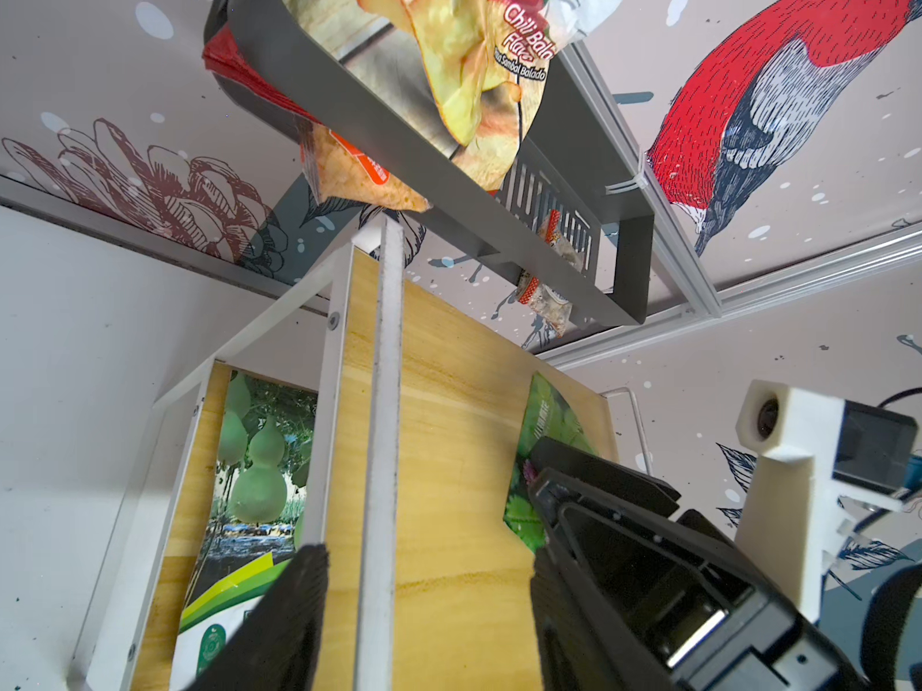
- fingertips → the white side rail at (385, 417): 4.4 cm
